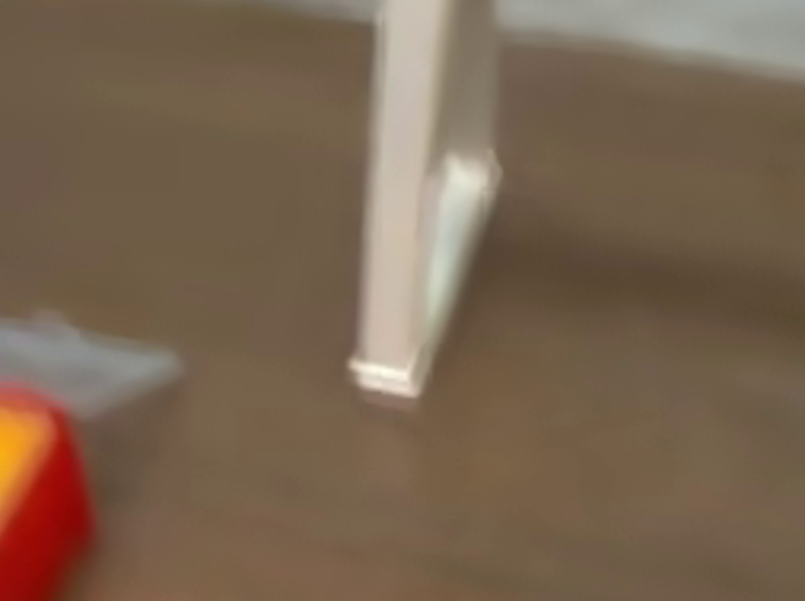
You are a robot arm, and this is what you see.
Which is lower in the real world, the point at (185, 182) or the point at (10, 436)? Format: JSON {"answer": "point at (185, 182)"}
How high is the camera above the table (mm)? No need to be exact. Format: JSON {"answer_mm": 307}
